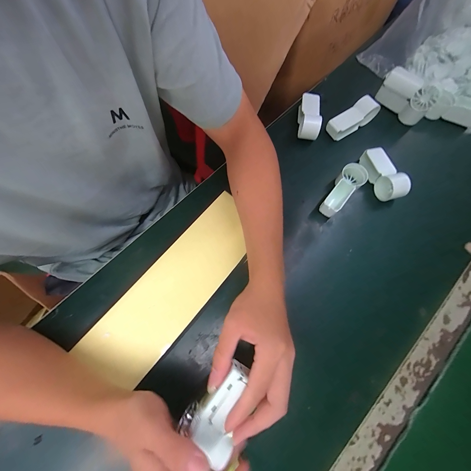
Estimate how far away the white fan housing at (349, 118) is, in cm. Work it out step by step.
Endpoints: (329, 136), (377, 102)
Real span ≈ 10.7 cm
Apparent span = √((377 - 329)² + (136 - 102)²) = 59 px
Focal length ≈ 220 px
Distance from the camera = focal length × real span / apparent span = 220 × 10.7 / 59 = 39.9 cm
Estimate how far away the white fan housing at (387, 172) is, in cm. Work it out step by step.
Endpoints: (372, 148), (397, 198)
Real span ≈ 9.5 cm
Apparent span = √((397 - 372)² + (198 - 148)²) = 56 px
Distance from the camera = focal length × real span / apparent span = 220 × 9.5 / 56 = 37.3 cm
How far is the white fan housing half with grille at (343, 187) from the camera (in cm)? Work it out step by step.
Endpoints: (362, 166), (319, 212)
Real span ≈ 10.5 cm
Apparent span = √((362 - 319)² + (212 - 166)²) = 63 px
Distance from the camera = focal length × real span / apparent span = 220 × 10.5 / 63 = 36.7 cm
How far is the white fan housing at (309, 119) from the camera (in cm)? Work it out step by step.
Endpoints: (311, 93), (308, 140)
Real span ≈ 8.8 cm
Apparent span = √((311 - 308)² + (140 - 93)²) = 47 px
Distance from the camera = focal length × real span / apparent span = 220 × 8.8 / 47 = 41.2 cm
